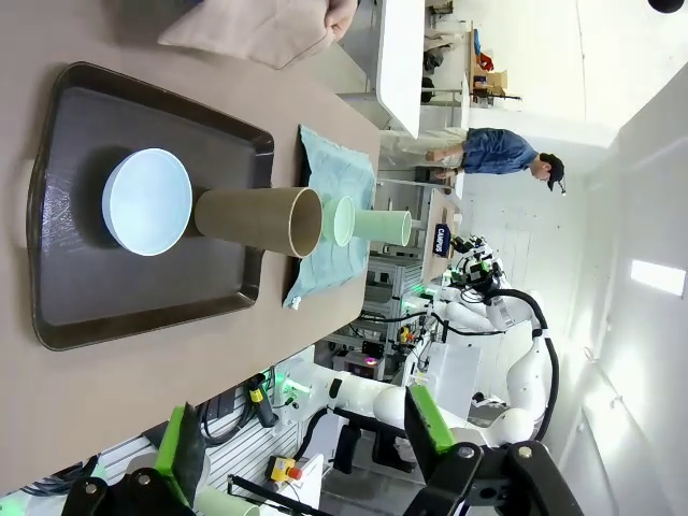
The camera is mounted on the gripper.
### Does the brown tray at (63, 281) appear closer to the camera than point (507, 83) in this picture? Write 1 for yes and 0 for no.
1

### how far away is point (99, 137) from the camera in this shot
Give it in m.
Roughly 0.35 m.

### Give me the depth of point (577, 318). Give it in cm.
Roughly 408 cm.

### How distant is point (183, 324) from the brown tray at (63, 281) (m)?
Roughly 0.18 m.

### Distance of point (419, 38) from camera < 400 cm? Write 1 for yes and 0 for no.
1

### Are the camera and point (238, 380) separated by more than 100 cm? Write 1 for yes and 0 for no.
0

